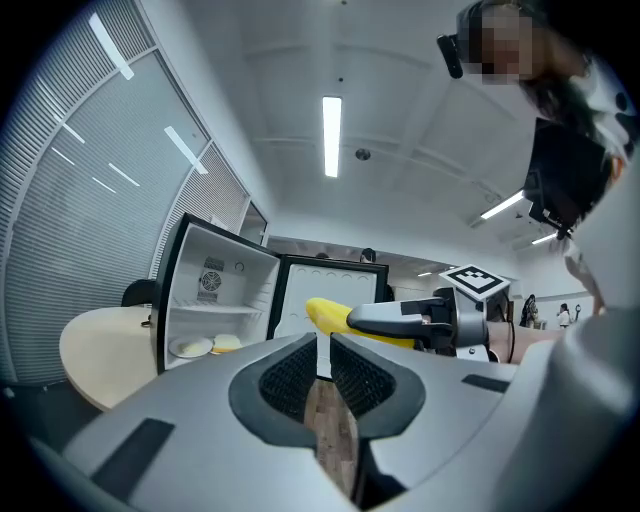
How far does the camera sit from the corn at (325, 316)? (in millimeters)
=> 184 mm
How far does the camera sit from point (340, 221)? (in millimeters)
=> 3238 mm
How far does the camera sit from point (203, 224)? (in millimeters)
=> 370 mm
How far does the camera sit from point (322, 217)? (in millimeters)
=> 3290 mm
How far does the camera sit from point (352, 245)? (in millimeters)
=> 3139 mm
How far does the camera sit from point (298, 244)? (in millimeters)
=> 3576 mm
